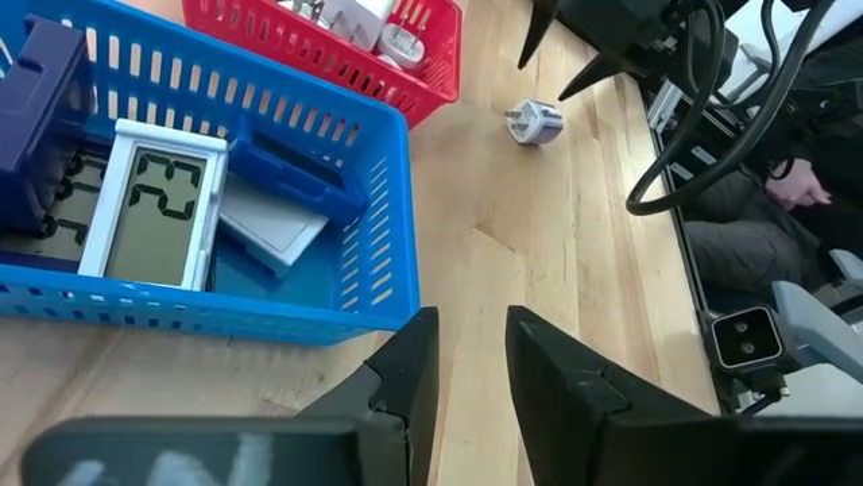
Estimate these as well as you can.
Along the tool's up/down axis, how far is the blue basket at <181, 81> from the gripper's pointing line? Reply in plain English.
Answer:
59 millimeters up relative to the gripper axis.
Up or down in my own frame, to aim at the red basket at <252, 24>? Reply in plain English.
Answer:
Shift up, then it points at the red basket at <252, 24>.
How far ahead of the fingertips is the blue basket at <181, 81>, measured along the gripper's pointing direction? Reply in plain English.
Answer:
Still 95 millimeters.
Is the red basket at <252, 24> beyond where the jaws end up after a 200 millimeters advance along their pointing direction?
Answer:
no
